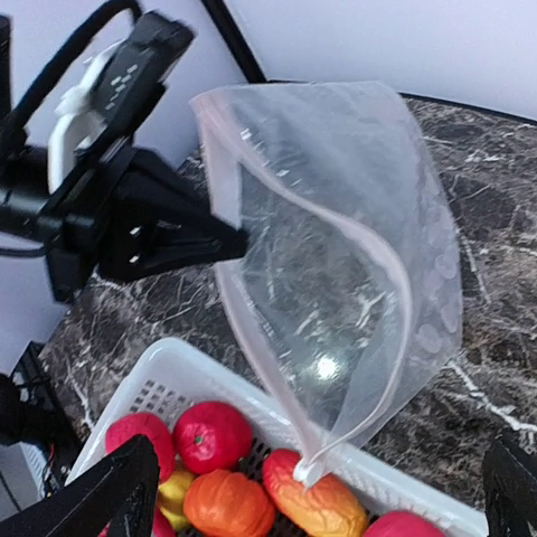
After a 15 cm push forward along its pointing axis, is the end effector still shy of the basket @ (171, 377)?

Yes.

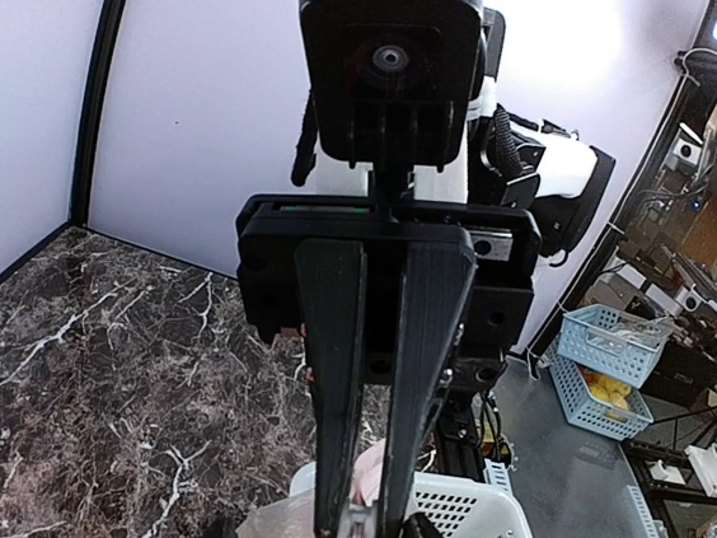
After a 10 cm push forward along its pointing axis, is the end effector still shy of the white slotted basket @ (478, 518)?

Yes.

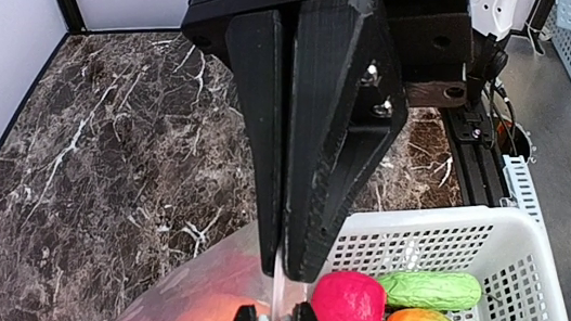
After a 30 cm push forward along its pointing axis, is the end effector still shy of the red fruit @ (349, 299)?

No.

